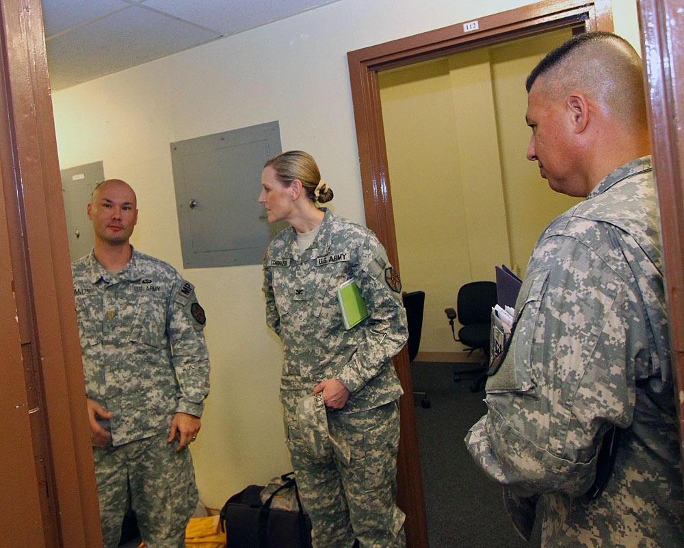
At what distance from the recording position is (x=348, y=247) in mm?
1872

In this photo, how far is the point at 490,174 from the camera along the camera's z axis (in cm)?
446

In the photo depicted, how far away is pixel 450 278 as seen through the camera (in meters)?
4.80

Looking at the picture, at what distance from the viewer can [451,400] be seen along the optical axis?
4074 mm

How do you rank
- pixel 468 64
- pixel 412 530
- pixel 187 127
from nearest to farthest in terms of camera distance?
pixel 412 530 < pixel 187 127 < pixel 468 64

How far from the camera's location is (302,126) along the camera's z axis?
234 centimetres

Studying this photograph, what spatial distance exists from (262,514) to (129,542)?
88 cm

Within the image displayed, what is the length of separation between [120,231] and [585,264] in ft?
5.49

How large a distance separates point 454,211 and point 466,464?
2414 mm

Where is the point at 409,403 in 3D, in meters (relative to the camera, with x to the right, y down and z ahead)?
(0.29, 0.56, 2.22)

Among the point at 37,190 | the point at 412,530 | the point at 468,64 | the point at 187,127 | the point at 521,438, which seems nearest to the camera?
the point at 37,190

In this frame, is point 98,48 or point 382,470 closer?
point 382,470

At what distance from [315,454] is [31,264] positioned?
4.58 feet

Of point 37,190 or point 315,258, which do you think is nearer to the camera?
point 37,190

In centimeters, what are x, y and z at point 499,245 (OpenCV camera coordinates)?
(138, -25, 450)

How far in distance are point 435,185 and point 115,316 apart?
11.5 feet

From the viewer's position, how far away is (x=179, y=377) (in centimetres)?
196

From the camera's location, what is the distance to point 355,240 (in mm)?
1881

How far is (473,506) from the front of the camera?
2553 mm

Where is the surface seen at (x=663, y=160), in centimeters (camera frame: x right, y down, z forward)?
(30, -11, 48)

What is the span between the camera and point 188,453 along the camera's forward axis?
201cm

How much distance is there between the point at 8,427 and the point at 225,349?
7.07 feet

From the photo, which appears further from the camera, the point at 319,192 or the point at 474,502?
the point at 474,502
